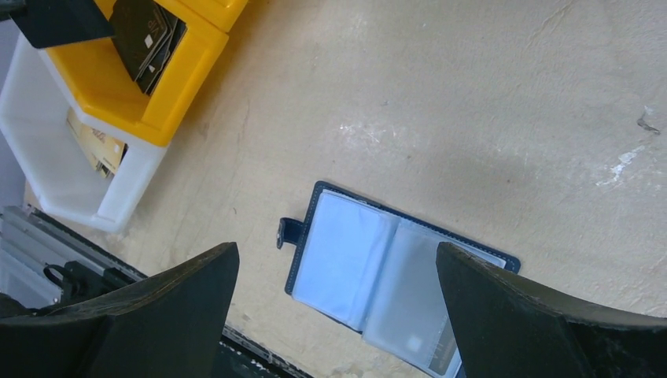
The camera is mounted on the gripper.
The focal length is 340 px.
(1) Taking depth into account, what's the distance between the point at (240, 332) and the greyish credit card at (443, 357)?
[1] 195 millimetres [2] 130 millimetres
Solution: 1
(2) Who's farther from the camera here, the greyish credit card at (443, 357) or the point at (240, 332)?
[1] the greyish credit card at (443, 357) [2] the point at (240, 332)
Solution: 2
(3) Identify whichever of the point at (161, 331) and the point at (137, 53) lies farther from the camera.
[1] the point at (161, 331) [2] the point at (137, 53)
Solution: 2
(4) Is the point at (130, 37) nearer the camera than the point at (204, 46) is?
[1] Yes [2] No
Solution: 2
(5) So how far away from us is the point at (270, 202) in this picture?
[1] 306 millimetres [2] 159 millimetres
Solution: 1
